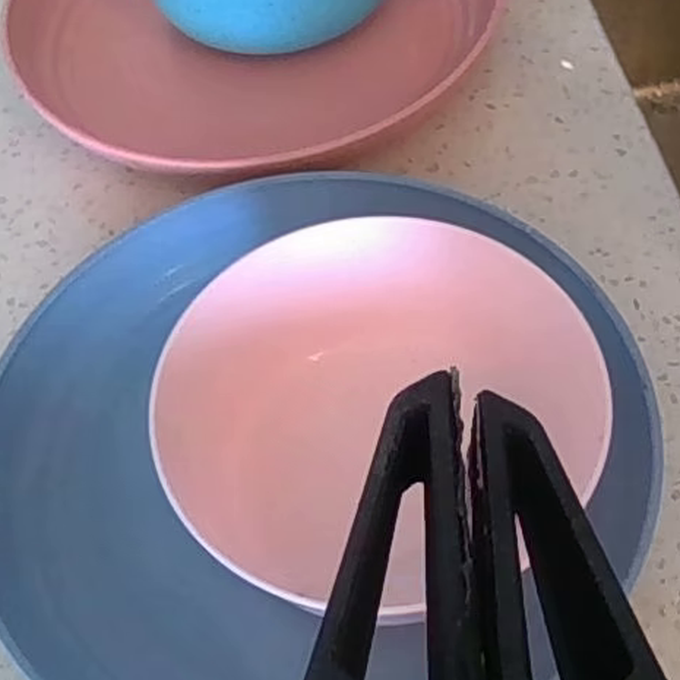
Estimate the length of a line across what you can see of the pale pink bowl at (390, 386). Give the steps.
Physical size: about 11.9 cm
Opposite edges: (162, 480), (577, 310)
Size in the image = sqrt((577 - 162)^2 + (480 - 310)^2) = 448 px
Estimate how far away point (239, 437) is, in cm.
28.1
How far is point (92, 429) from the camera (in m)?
0.291
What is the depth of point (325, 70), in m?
0.371
